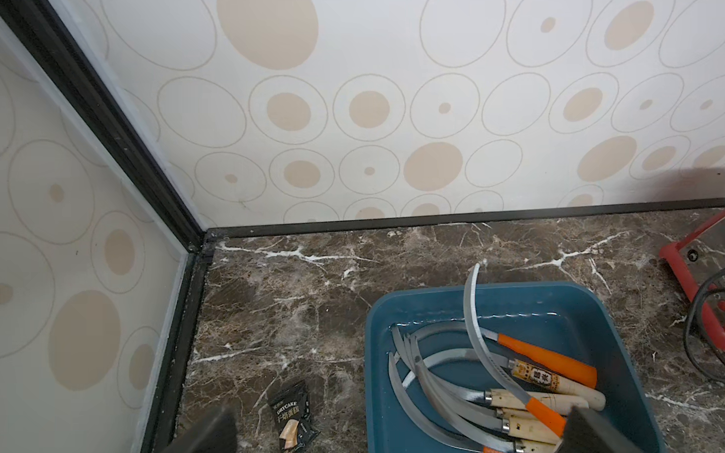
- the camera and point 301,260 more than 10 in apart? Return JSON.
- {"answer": true}
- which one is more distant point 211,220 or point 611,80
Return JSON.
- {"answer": "point 211,220"}
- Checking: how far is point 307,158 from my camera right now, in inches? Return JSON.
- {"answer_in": 21.6}
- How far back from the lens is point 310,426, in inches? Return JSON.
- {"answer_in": 16.9}
